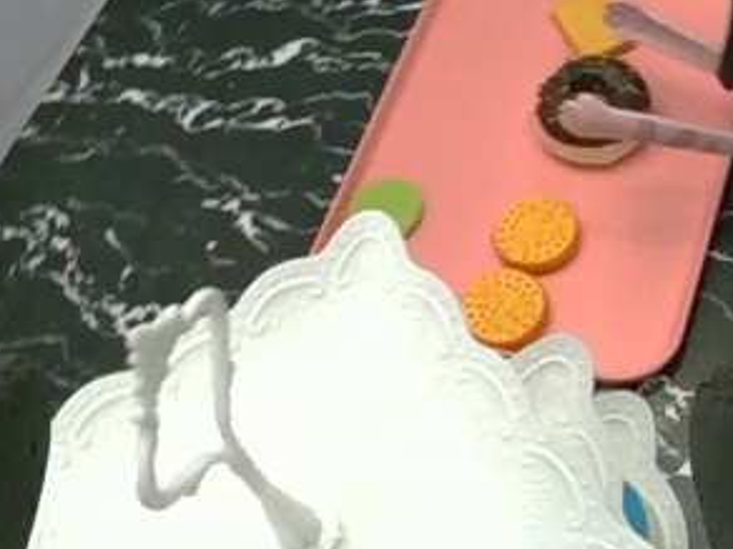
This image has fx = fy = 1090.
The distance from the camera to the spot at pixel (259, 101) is 741 millimeters.
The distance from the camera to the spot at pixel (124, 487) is 316 millimeters.
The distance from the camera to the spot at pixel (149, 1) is 823 millimeters.
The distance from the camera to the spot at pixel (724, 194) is 609 millimeters.
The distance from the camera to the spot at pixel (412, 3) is 750 millimeters.
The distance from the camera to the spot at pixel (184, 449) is 316 millimeters.
